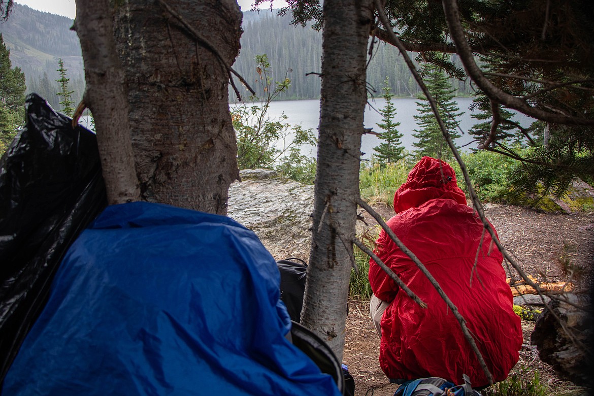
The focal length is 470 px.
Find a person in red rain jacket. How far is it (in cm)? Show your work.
Pixel: (458, 277)
Edges: (422, 158), (456, 383)
Size in the image = √((456 - 422)² + (383 - 158)²) = 228 px
Physical size ≈ 105.8 cm
Distance from the camera = focal length · physical size / size in the image = 470 · 105.8 / 228 = 218.1 cm
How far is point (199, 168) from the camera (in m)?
1.879
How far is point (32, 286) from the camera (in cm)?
172.8
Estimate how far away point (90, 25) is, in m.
1.715
